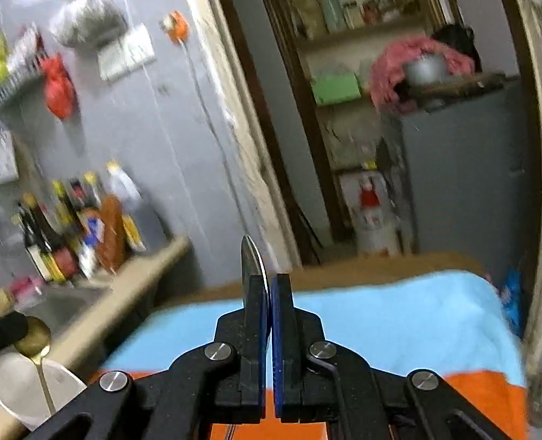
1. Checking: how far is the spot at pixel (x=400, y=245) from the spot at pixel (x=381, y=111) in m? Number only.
0.729
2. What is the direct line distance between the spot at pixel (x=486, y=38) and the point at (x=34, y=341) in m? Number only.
1.612
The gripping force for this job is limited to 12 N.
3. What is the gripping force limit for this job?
The gripping force limit is 12 N.
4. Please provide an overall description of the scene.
A black gripper extends over a table with a light blue and orange covering in a cluttered room. Bottles stand near a grey wall on the left, while shelves holding assorted items and a large grey cabinet-like unit are in the background. A white, rounded object is partly visible at the lower left edge.
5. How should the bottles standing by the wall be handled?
Keep them upright and grip them firmly.
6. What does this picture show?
The picture shows a black gripper in front of a blue and orange covered table, with bottles, shelves and household items in the background.
